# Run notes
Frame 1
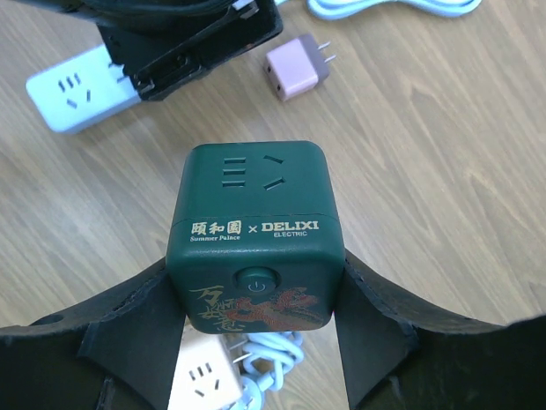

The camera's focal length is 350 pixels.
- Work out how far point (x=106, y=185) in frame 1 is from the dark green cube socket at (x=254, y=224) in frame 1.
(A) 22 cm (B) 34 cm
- (A)
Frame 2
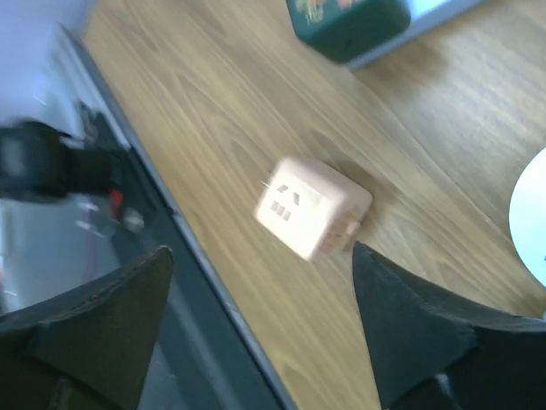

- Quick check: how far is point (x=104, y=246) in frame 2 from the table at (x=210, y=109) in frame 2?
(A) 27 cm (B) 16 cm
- (A)
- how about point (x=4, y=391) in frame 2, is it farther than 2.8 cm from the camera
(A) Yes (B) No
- (A)
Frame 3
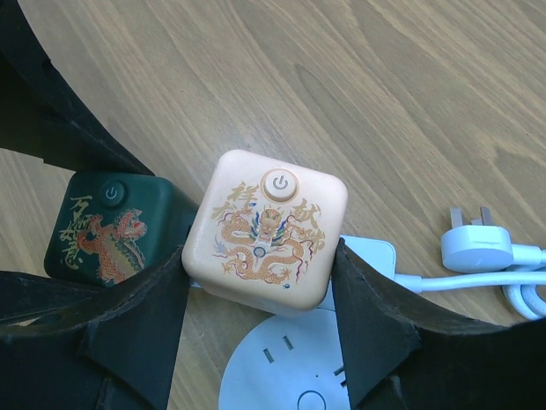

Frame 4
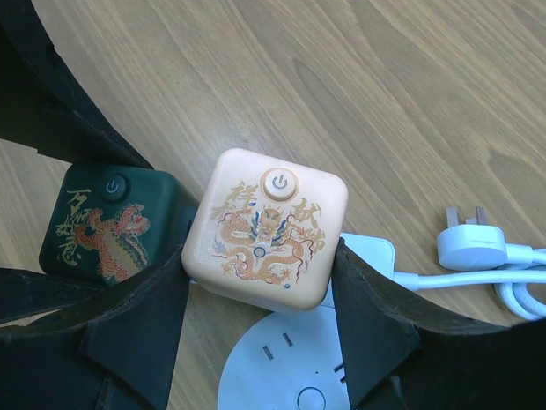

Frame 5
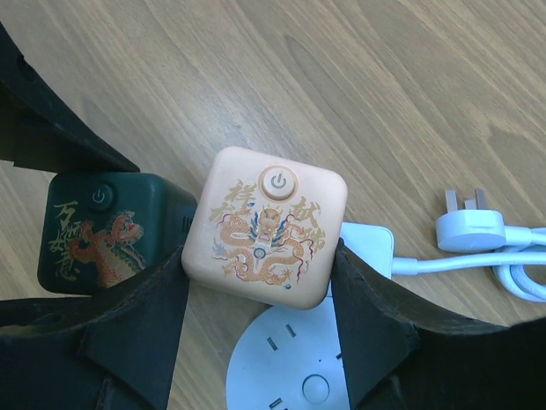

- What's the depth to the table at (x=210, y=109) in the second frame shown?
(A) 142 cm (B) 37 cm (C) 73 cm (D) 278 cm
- (B)
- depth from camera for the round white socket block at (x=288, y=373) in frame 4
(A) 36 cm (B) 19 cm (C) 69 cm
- (B)
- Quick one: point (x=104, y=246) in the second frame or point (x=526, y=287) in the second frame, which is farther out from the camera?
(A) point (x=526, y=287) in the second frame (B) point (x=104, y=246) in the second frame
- (B)
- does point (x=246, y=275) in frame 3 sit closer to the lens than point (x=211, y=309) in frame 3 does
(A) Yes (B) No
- (A)
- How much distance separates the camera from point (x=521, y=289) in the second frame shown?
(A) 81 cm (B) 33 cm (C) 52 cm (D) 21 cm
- (D)
